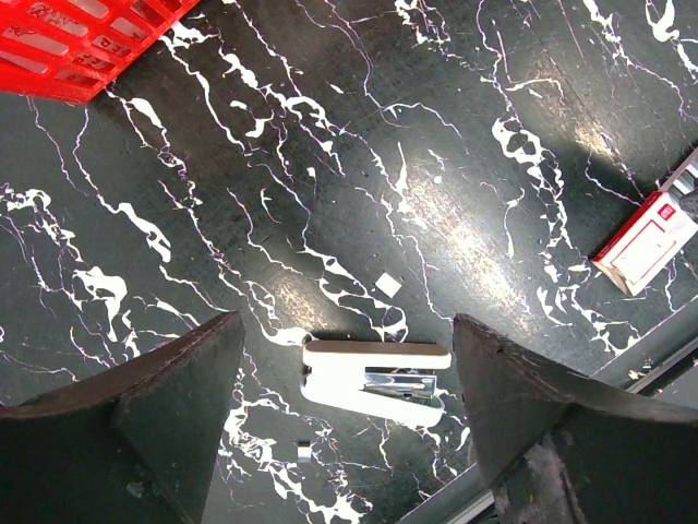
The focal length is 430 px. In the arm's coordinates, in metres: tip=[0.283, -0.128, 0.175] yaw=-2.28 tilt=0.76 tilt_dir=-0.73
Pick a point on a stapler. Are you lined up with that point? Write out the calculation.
Stapler: at (378, 379)
Where the gripper would land, going straight down: (341, 268)
Offset right in the image ≈ 0.028 m
Offset up in the image ≈ -0.076 m
Image right, in the arm's axes = (cos(yaw), sin(yaw)) = (cos(-2.28), sin(-2.28)) = (-0.651, -0.759)
Image up, in the arm's axes = (-sin(yaw), cos(yaw)) = (0.759, -0.651)
Move = offset right × image right + offset up × image up = 0.028 × (-0.651, -0.759) + (-0.076) × (0.759, -0.651) = (-0.076, 0.028) m
New position = tip + move = (0.283, -0.128) + (-0.076, 0.028) = (0.207, -0.100) m
Distance to move = √((-0.076)² + 0.028²) = 0.081 m
Lined up (within 0.02 m)? 0.081 ≥ 0.02, so no
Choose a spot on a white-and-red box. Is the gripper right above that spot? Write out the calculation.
White-and-red box: at (660, 228)
Where the gripper would land, going straight down: (341, 268)
Offset right in the image ≈ 0.229 m
Offset up in the image ≈ 0.034 m
Image right, in the arm's axes = (cos(yaw), sin(yaw)) = (cos(-2.28), sin(-2.28)) = (-0.651, -0.759)
Image up, in the arm's axes = (-sin(yaw), cos(yaw)) = (0.759, -0.651)
Move = offset right × image right + offset up × image up = 0.229 × (-0.651, -0.759) + 0.034 × (0.759, -0.651) = (-0.123, -0.196) m
New position = tip + move = (0.283, -0.128) + (-0.123, -0.196) = (0.160, -0.324) m
Distance to move = √((-0.123)² + (-0.196)²) = 0.231 m
Lined up (within 0.02 m)? 0.231 ≥ 0.02, so no
